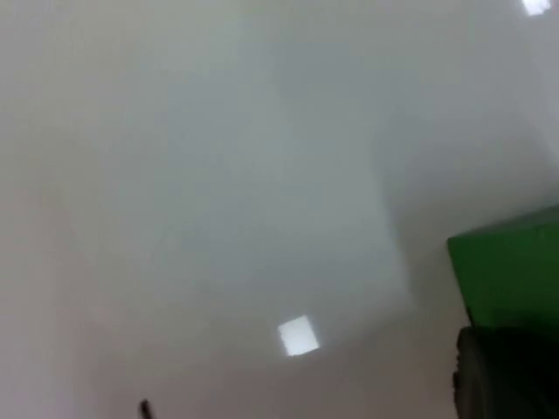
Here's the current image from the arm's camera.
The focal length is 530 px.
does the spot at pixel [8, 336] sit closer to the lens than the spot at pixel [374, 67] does yes
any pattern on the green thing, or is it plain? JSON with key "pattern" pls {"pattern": "plain"}
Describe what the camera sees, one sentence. A glossy white surface with bright light reflections, a green block-like object at the right edge, and dark parts, likely of the gripper, along the bottom.
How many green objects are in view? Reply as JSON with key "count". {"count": 1}
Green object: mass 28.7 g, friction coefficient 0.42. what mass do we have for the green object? 28.7 g
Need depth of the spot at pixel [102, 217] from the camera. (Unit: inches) 4.7
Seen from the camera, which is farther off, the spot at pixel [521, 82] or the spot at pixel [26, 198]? spot at pixel [521, 82]
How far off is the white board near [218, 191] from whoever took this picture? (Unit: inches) 5.0
